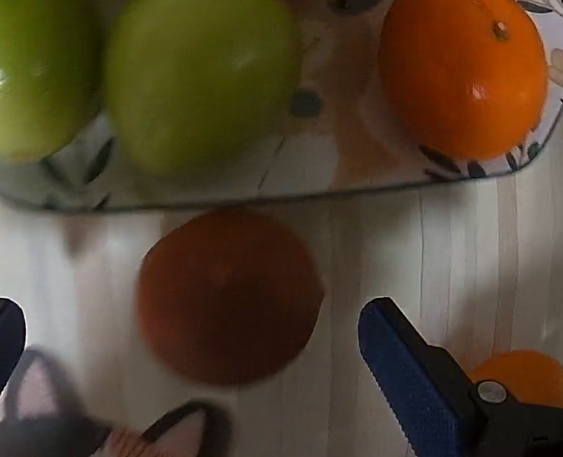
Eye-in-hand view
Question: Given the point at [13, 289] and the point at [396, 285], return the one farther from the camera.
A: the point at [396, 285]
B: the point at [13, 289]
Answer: A

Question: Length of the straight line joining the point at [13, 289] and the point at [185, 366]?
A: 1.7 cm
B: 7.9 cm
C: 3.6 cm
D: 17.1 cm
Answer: B

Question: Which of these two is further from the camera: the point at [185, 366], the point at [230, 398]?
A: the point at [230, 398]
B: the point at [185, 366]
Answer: A

